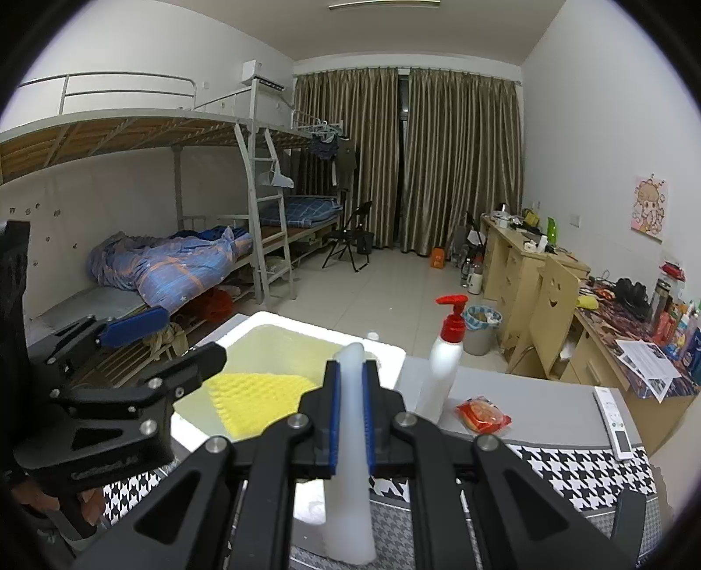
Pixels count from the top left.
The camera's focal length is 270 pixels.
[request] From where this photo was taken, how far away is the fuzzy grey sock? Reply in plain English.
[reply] I don't see any fuzzy grey sock in this image.
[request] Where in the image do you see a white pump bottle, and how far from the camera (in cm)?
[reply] column 443, row 364, 28.3 cm
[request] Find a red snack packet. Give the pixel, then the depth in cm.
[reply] column 482, row 414, 33.2 cm
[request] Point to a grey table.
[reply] column 526, row 403
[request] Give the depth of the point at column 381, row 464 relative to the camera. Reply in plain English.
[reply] In camera coordinates, the point at column 381, row 464 has a depth of 6.6 cm.
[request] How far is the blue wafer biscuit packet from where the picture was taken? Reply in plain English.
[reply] This photo doesn't show any blue wafer biscuit packet.
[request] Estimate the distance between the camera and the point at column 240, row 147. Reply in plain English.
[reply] Seen from the camera, the point at column 240, row 147 lies at a depth of 149.4 cm.
